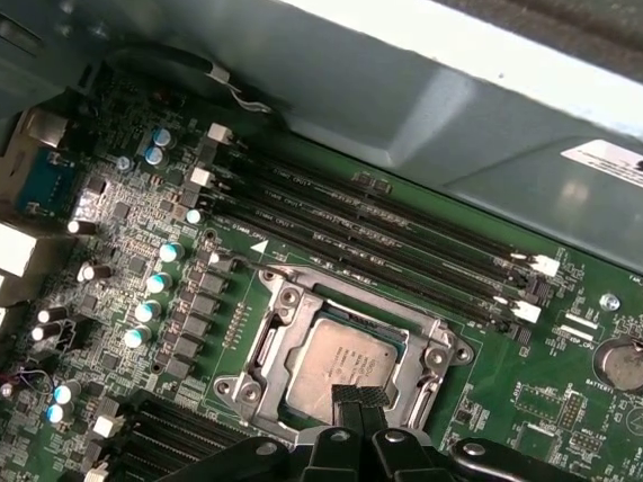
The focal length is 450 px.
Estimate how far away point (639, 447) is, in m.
0.196
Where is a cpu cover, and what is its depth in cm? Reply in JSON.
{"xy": [269, 336], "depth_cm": 19.7}
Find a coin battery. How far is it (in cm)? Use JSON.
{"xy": [622, 362], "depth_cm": 19.1}
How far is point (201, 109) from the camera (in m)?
0.205
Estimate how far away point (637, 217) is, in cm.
12.5
